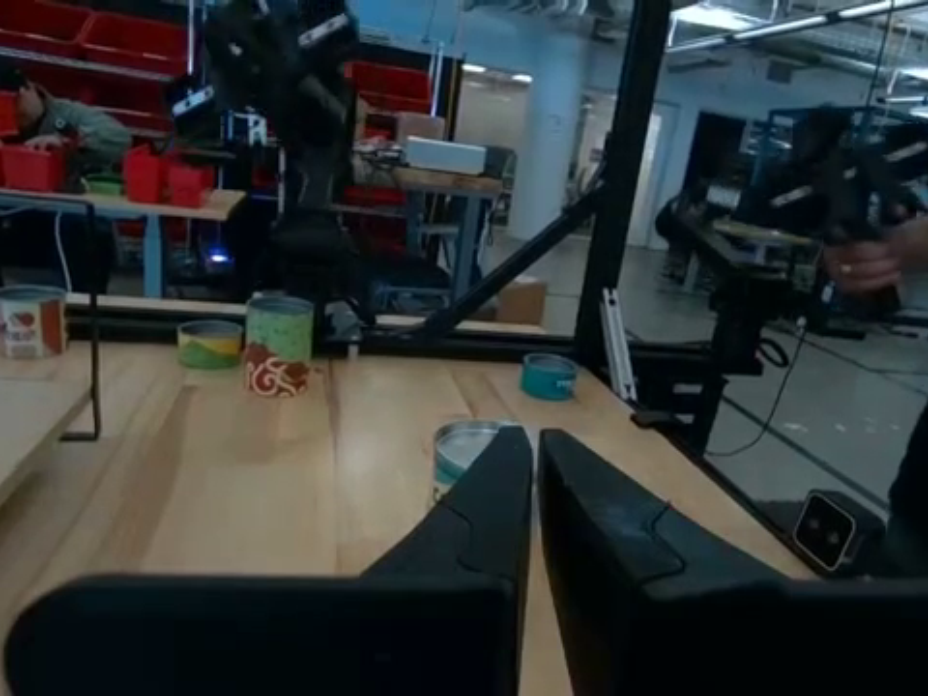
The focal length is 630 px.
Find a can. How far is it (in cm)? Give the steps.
Position in the image: (26, 306)
Edges: (28, 287), (28, 356)
Apparent span = 356 - 287 = 69 px
Real span ~ 7.0 cm
Depth = focal length * real span / apparent span = 630 * 7.0 / 69 = 63.9 cm
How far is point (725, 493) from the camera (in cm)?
55.4
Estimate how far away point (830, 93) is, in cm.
480.7
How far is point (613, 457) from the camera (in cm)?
58.7
